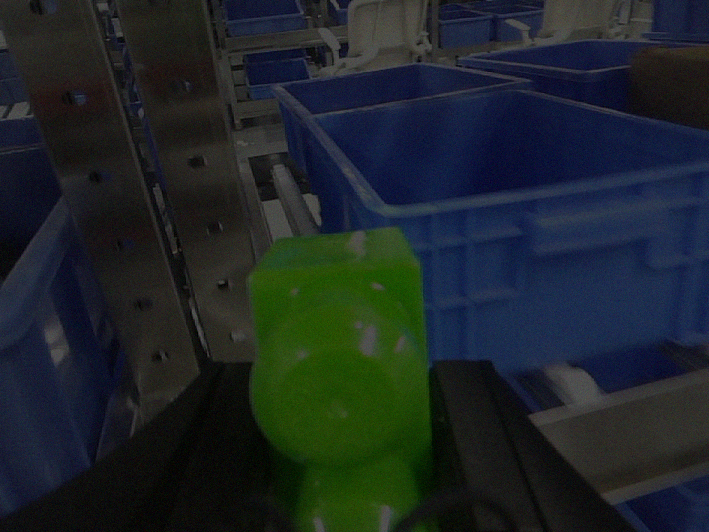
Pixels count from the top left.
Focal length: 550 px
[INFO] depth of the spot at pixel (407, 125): 749 mm
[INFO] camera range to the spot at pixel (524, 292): 398 mm
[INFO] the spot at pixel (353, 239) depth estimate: 116 mm
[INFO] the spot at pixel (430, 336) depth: 430 mm
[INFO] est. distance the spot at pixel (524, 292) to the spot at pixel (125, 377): 312 mm
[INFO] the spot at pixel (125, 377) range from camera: 435 mm
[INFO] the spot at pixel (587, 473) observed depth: 392 mm
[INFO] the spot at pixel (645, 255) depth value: 403 mm
